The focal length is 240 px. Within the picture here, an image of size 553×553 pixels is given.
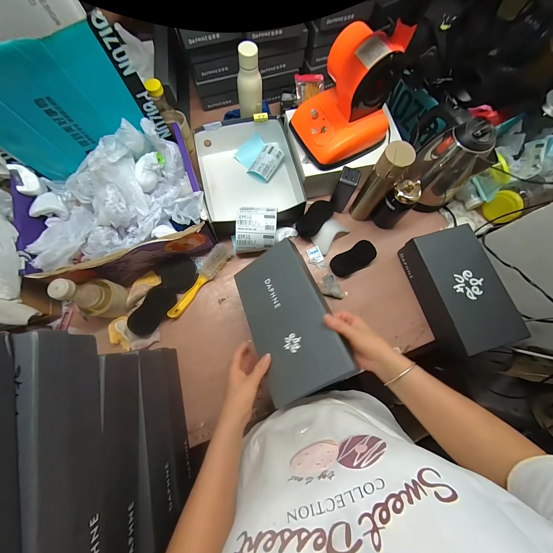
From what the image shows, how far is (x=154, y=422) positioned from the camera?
42.5 cm

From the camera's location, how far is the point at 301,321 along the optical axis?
1.447 feet

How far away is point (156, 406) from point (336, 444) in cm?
33.7

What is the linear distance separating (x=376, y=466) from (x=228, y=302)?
1.597 feet

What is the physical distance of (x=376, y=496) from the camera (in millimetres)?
205

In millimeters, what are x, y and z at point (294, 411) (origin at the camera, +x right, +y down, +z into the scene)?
(33, 239, 421)

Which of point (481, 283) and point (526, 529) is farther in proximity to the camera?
point (481, 283)

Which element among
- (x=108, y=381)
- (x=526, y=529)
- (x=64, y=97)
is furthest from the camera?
(x=64, y=97)

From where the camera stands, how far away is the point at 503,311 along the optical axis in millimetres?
548

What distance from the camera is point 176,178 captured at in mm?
586

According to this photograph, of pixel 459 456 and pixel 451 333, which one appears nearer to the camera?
pixel 459 456

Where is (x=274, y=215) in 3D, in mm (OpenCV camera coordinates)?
(-5, -154, 602)

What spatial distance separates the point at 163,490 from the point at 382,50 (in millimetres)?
898

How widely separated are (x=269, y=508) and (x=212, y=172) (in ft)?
2.53

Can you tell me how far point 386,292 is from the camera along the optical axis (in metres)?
0.65

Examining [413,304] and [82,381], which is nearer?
[82,381]

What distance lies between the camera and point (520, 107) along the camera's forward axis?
61.6cm

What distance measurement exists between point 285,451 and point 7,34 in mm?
759

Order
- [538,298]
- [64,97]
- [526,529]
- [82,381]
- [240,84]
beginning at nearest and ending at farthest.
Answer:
1. [526,529]
2. [82,381]
3. [64,97]
4. [538,298]
5. [240,84]

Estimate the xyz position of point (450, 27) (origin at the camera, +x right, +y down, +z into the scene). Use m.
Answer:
(0.431, -0.616, 0.586)

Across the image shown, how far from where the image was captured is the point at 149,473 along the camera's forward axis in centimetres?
38.5

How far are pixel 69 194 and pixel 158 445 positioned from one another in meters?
0.63

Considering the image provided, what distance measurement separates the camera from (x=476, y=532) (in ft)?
0.56
